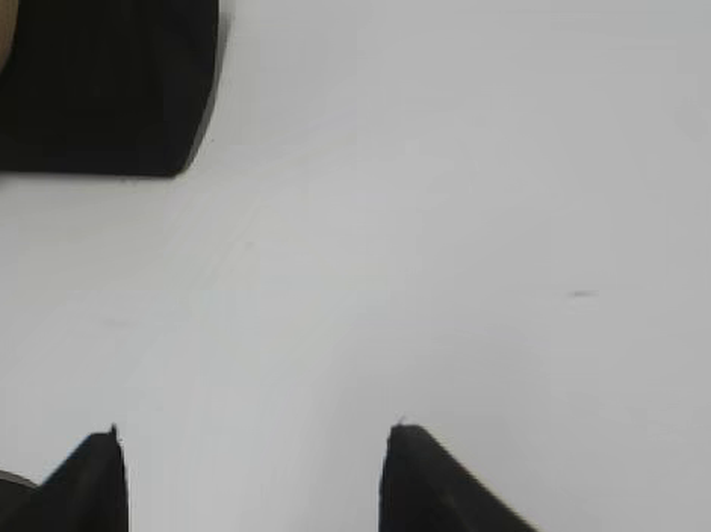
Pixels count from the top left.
- How far should the end effector advance along its axis to be level with the bag at (65, 91)? Use a full sentence.
- The axial distance from the jaws to the bag at (65, 91) is 29.7 cm.
- The bag at (65, 91) sideways from the fingers: how far? Use a full sentence.
- Seen from the wrist camera, the bag at (65, 91) is offset from the fingertips by 9.0 cm to the left.
- Is the bag at (65, 91) higher or lower than the gripper's aim point in the wrist camera, and by what distance? Use a full sentence.
- Aligning the fingers with the bag at (65, 91), as seen in the wrist camera, takes a vertical move of 3.0 cm up.
